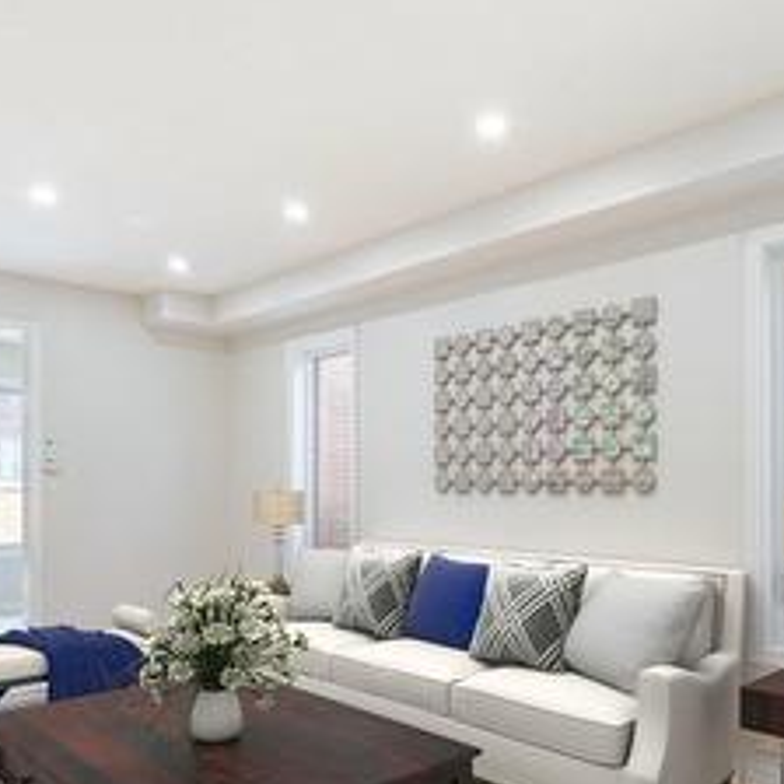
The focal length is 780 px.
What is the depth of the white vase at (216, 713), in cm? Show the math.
Edges: (188, 716), (244, 716)
Real size ≈ 18.8 cm
Size in pixels = 244 − 188 = 56 px
Distance from the camera = focal length × real size / size in pixels = 780 × 18.8 / 56 = 261.9 cm
